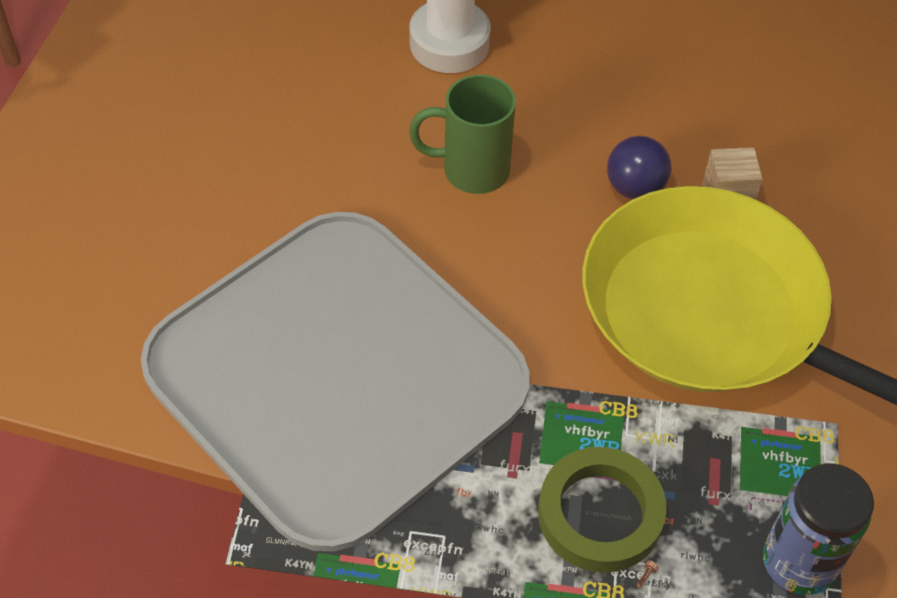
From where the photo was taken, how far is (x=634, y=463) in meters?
1.246

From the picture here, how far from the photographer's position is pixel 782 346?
1345 millimetres

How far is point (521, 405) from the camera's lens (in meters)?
1.293

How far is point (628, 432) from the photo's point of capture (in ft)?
4.237

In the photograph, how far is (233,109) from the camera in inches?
59.57

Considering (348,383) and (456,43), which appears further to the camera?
(456,43)

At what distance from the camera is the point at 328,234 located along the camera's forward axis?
141.3cm

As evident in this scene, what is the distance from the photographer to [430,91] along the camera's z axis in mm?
1533

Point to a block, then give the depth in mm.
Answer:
(733,171), 1403 mm

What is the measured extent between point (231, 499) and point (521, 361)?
31.95 inches

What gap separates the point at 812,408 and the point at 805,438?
0.035 m

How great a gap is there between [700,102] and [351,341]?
49.2 centimetres

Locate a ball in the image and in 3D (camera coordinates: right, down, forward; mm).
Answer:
(638, 166), at (193, -134, 1399)

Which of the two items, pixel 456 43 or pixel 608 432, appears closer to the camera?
pixel 608 432

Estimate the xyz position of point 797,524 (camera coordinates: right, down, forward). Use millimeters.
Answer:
(283, 183, 1120)

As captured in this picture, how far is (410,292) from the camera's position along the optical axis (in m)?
1.373

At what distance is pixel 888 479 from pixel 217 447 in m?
0.618

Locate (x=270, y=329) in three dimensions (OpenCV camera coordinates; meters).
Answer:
(-0.174, 0.030, 1.346)

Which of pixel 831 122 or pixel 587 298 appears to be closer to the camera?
pixel 587 298
